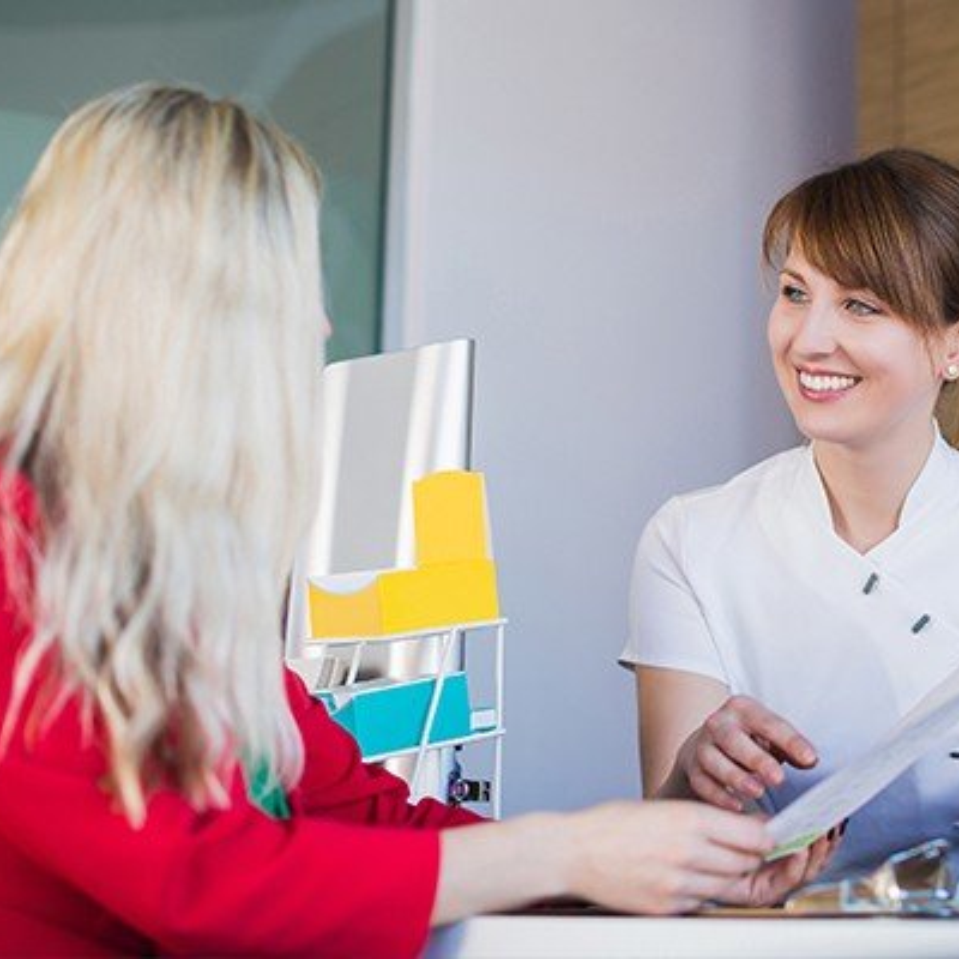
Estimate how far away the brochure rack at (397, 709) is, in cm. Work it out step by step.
Opposite edges: (291, 661), (504, 661)
True span ≈ 23.0 cm
Span in pixels = 504 - 291 = 213 px
Focal length ≈ 2000 px
Depth = focal length * true span / span in pixels = 2000 * 23.0 / 213 = 216.0 cm
